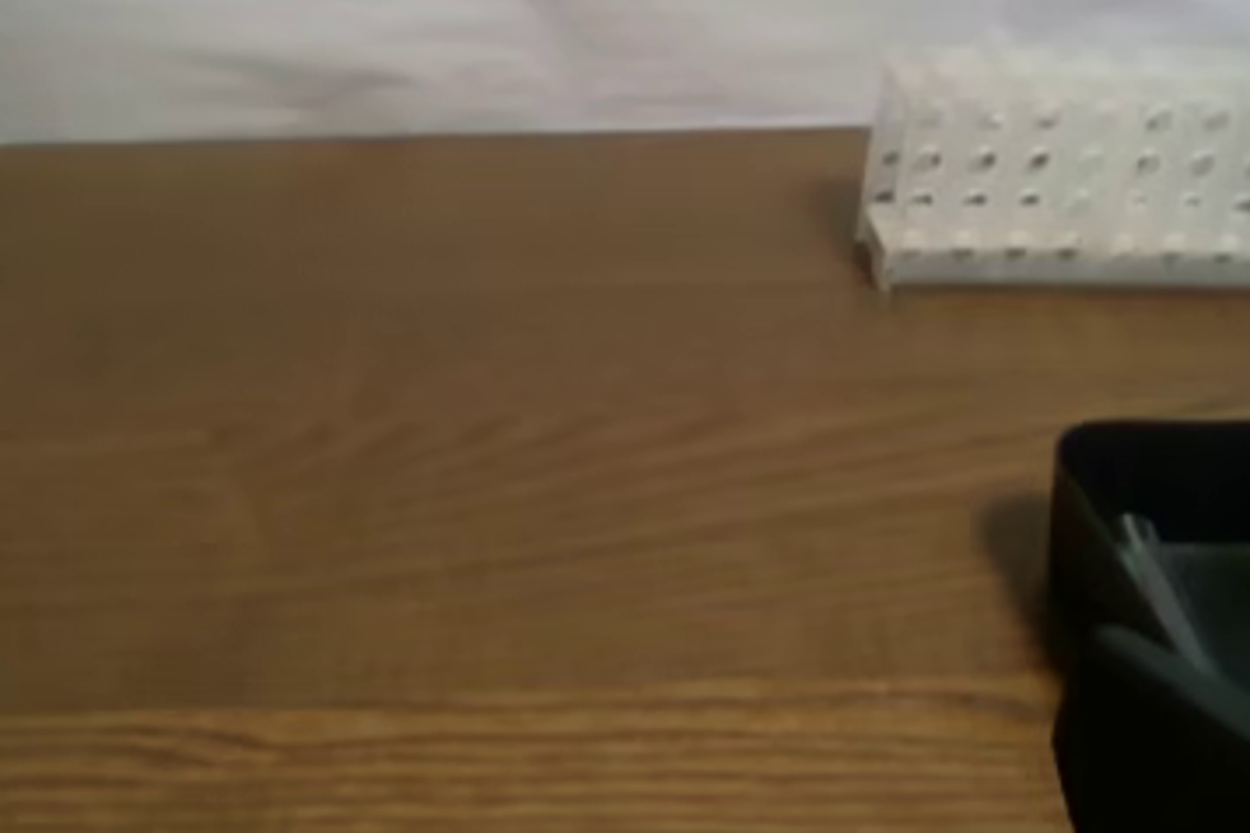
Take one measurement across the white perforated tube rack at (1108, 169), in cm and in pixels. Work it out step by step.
Physical size: about 9.4 cm
Edge pixels: (1106, 282), (1110, 58)
Size in pixels = sqrt((1110 - 1106)^2 + (282 - 58)^2) = 224 px
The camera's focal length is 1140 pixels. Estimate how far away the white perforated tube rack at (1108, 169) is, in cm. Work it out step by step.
Distance from the camera = focal length * physical size / size in pixels = 1140 * 9.4 / 224 = 47.8 cm
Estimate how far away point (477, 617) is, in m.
0.332
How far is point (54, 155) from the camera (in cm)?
62.1
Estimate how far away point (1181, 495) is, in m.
0.340
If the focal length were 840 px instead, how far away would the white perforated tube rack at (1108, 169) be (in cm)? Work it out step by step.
Distance from the camera = focal length * physical size / size in pixels = 840 * 9.4 / 224 = 35.2 cm
